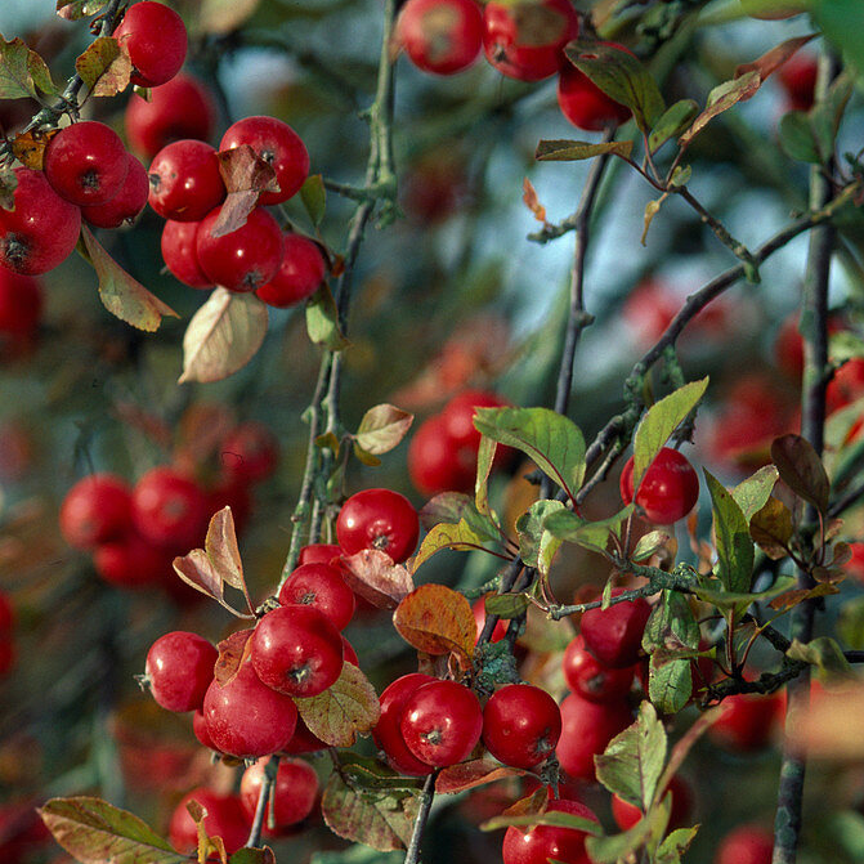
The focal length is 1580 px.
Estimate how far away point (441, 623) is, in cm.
38.2
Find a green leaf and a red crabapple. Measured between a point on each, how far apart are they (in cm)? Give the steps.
Green leaf: pixel (104, 836), depth ≈ 41.0 cm
Red crabapple: pixel (31, 224), depth ≈ 39.6 cm
Offset across the image ≈ 15.6 cm
Depth offset = 41.0 − 39.6 = 1.4 cm
Straight-line distance = √(offset across the image² + depth offset²) = √(15.6² + 1.4²) = 15.7 cm
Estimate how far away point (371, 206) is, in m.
0.480
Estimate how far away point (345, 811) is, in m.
0.407
